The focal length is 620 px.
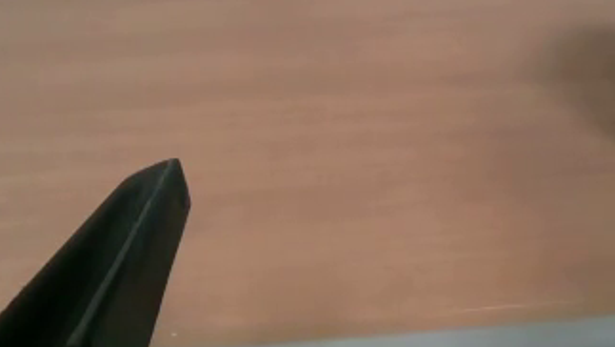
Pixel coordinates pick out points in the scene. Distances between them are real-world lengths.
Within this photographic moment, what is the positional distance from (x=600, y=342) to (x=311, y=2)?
452 millimetres

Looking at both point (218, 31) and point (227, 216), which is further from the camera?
point (218, 31)

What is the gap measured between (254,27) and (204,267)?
31.8 centimetres

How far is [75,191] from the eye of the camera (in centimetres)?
47.1

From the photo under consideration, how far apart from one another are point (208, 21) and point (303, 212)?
30.6 cm

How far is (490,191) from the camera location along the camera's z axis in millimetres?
431

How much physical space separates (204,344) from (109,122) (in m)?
0.246

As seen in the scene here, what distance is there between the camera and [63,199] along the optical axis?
46.5cm

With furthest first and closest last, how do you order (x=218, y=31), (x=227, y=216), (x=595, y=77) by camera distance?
(x=218, y=31), (x=595, y=77), (x=227, y=216)

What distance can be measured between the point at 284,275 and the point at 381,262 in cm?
6.2

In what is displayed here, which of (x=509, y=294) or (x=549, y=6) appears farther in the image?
(x=549, y=6)

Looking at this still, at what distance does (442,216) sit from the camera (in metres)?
0.417

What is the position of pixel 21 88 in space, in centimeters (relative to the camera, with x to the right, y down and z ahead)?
(-25.4, -7.5, 58.8)

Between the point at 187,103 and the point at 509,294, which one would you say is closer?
the point at 509,294

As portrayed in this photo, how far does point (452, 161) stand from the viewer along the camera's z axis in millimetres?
459

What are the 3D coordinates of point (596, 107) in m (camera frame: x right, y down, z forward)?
(0.239, -0.055, 0.494)

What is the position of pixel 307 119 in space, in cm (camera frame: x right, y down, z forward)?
(0.1, -4.4, 51.5)

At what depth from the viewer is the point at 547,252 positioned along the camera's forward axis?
0.383m

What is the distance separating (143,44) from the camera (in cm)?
63.3

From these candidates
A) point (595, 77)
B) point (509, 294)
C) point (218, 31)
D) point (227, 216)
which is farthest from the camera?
point (218, 31)

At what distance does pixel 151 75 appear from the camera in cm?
58.7

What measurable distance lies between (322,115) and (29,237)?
233mm

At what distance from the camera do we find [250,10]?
2.199 feet
